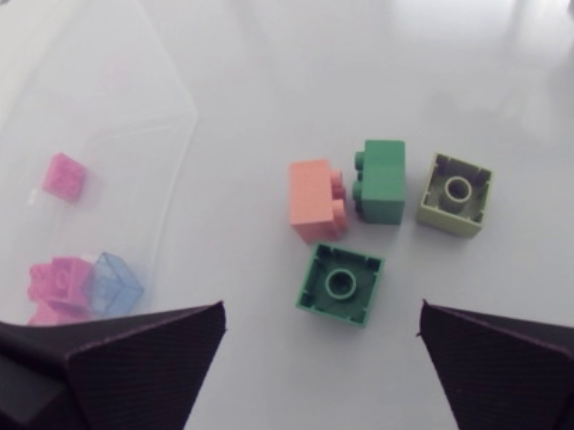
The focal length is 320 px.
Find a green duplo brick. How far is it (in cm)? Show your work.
Position in the image: (380, 162)
Opposite edges: (353, 182), (404, 182)
Size in the image = 404 - 353 = 51 px
Actual size ≈ 2.3 cm
Depth = focal length * actual size / size in the image = 320 * 2.3 / 51 = 14.4 cm
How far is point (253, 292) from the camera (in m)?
0.16
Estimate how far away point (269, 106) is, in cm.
20.1
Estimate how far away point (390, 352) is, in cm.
14.3
